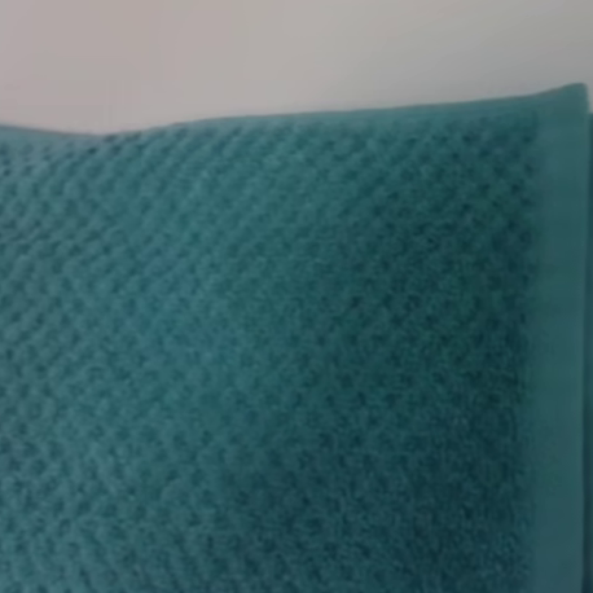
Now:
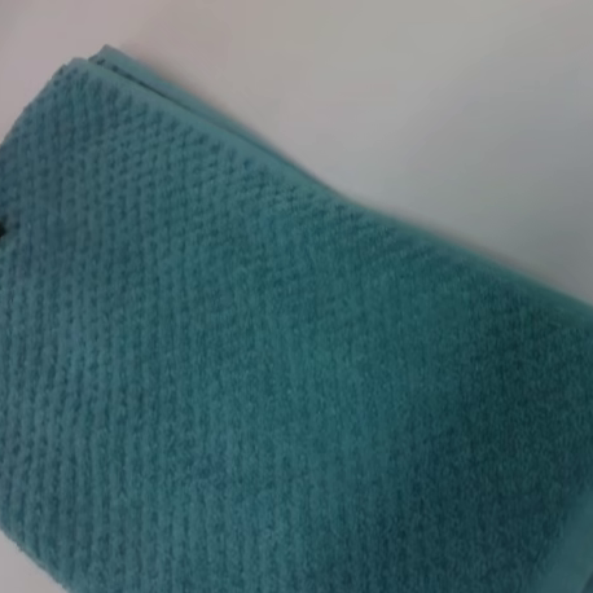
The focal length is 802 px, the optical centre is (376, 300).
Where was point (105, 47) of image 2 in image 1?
out of view
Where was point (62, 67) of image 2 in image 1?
out of view
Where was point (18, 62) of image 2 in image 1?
out of view
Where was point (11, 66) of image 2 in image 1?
out of view
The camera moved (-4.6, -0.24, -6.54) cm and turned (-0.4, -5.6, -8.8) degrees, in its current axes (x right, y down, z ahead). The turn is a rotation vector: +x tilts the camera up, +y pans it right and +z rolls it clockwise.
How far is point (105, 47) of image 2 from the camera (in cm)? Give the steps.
In image 1: out of view, so can't triangulate
Depth by eye: about 33.4 cm
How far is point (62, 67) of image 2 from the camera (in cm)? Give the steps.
In image 1: out of view, so can't triangulate
Depth by eye: about 33.4 cm
